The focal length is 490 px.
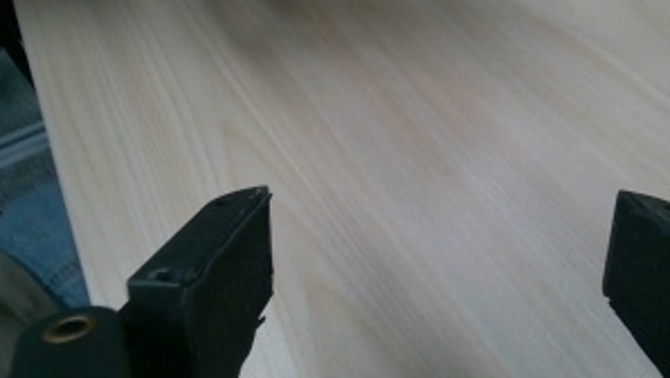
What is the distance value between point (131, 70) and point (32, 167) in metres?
1.02

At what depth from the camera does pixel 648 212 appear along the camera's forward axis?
0.08 meters

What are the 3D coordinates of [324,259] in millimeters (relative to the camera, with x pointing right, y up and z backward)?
(-3, -25, -175)

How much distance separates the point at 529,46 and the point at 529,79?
0.070ft

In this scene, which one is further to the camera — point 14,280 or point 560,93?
point 14,280

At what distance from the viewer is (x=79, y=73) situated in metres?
0.25

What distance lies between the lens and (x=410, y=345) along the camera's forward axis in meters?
0.15

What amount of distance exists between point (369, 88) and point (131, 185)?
107 millimetres

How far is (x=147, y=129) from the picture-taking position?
225 mm

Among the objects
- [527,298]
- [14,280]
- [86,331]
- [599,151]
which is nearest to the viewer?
[86,331]

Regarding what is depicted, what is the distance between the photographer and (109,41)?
264 millimetres

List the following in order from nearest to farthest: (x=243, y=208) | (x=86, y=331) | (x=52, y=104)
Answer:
(x=86, y=331)
(x=243, y=208)
(x=52, y=104)

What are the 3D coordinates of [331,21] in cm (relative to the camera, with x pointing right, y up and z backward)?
(-0.1, 8.4, -24.5)

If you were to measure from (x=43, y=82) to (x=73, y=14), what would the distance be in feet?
0.17

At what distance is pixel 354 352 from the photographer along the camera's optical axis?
156 millimetres

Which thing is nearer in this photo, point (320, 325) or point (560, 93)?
point (320, 325)

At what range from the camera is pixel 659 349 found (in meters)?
0.08

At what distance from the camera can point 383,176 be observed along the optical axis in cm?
18.9

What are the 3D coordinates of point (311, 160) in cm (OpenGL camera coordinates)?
(-0.9, 1.1, -19.9)

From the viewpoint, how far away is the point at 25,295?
29.1 centimetres

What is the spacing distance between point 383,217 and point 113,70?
6.25 inches

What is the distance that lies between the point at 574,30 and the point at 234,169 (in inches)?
6.47

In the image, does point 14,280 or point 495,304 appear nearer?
point 495,304
